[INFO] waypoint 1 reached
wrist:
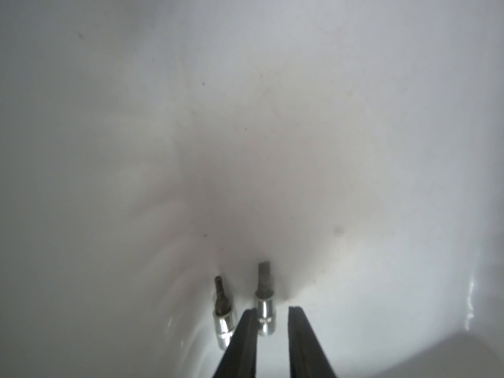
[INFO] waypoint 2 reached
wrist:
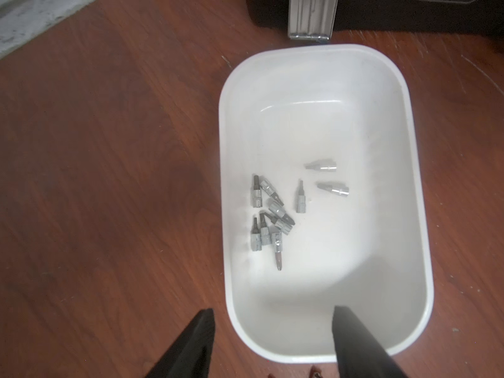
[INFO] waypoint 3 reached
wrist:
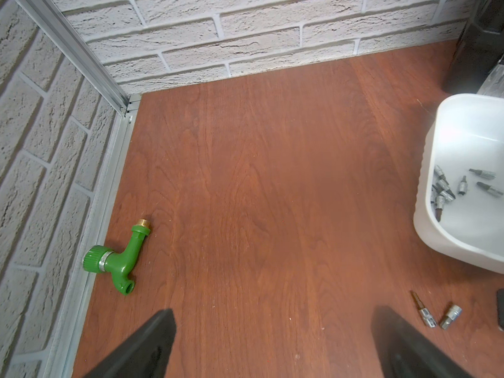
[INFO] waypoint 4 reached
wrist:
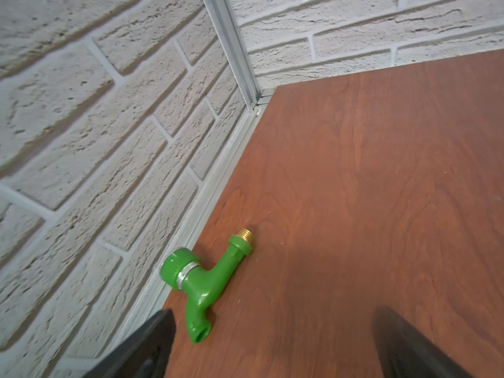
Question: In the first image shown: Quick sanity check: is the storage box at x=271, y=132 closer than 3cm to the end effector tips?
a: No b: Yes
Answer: a: No

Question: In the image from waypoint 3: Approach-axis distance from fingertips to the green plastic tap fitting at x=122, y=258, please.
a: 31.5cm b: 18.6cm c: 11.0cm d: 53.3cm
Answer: b: 18.6cm

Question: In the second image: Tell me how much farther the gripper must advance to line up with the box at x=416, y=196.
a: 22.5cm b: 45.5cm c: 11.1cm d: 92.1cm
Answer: c: 11.1cm

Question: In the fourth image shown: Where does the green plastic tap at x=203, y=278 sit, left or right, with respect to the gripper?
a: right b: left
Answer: b: left

